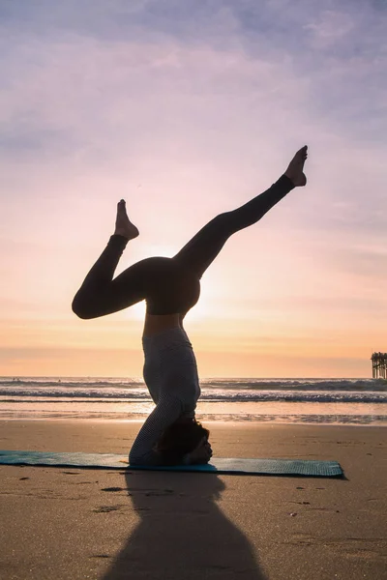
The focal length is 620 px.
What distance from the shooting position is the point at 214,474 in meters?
3.45

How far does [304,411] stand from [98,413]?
14.7 feet

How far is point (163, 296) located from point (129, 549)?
80.5 inches

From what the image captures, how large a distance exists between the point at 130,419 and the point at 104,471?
276 inches

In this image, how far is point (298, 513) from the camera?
7.66 ft

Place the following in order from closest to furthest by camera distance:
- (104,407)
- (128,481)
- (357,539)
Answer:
(357,539) < (128,481) < (104,407)

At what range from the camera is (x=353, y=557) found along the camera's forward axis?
171 cm

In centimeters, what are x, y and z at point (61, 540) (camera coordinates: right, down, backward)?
(-40, 75, -186)

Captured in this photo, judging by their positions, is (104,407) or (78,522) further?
(104,407)

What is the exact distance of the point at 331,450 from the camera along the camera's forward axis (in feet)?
16.9

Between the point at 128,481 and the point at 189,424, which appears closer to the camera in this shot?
the point at 128,481

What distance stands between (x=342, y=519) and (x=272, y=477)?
3.69 feet

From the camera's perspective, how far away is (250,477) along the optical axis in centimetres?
334

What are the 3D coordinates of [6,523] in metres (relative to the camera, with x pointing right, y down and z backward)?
(-0.63, 0.78, -2.08)

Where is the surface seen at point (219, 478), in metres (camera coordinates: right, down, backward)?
(0.14, 1.00, -3.30)

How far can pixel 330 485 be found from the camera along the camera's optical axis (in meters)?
3.07

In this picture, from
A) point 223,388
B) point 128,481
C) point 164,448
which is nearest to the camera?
point 128,481

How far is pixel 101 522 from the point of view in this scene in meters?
2.13

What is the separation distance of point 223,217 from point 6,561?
2531 millimetres

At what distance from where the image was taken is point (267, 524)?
2.14 meters

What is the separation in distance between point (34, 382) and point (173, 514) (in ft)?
127

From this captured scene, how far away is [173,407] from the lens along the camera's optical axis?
3764mm

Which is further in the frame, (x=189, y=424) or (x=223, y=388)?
(x=223, y=388)
